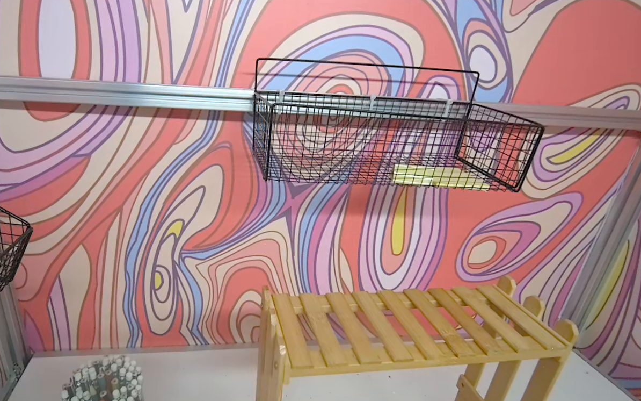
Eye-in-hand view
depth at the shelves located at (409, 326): 37 centimeters
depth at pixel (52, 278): 57 centimeters
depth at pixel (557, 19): 72 centimeters
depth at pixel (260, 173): 64 centimeters
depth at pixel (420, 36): 65 centimeters
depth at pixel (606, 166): 85 centimeters
